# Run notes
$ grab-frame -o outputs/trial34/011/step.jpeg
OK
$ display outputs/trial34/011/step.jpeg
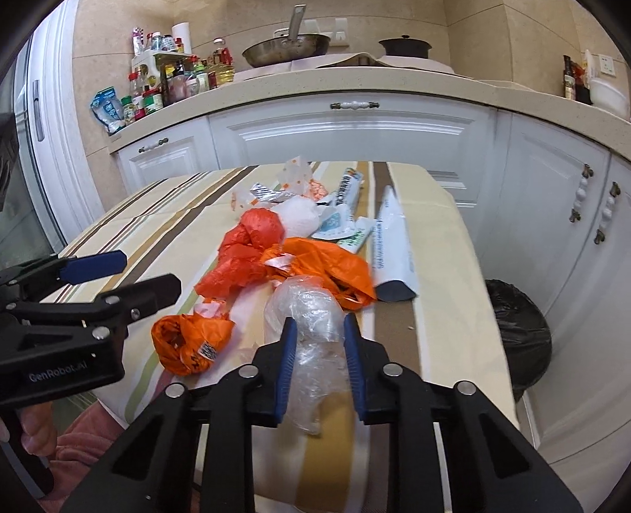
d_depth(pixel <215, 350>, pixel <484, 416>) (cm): 8.3
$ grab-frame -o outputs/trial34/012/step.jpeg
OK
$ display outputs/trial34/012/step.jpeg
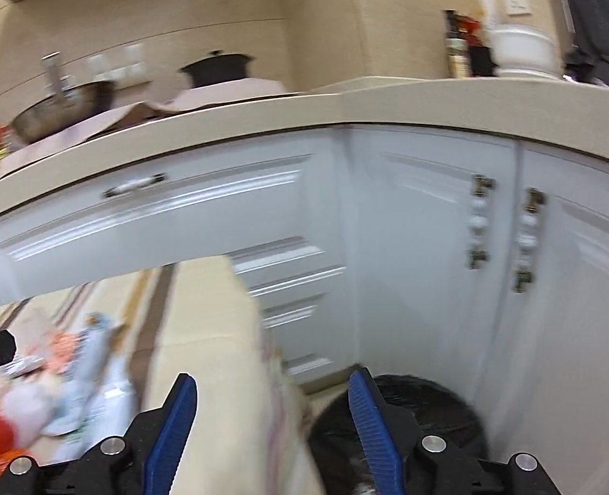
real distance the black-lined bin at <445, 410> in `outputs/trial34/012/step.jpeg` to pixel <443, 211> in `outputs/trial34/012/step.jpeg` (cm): 30.4
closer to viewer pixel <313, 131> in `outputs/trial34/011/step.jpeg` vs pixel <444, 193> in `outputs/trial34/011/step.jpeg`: pixel <444, 193> in `outputs/trial34/011/step.jpeg`
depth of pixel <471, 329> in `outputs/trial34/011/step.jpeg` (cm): 13.9
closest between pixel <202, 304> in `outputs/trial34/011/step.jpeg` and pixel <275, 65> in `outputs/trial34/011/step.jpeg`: pixel <202, 304> in `outputs/trial34/011/step.jpeg`
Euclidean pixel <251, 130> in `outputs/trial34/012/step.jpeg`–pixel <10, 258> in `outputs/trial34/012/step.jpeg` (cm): 53.5
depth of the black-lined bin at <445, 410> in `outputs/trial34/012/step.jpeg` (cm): 44.8
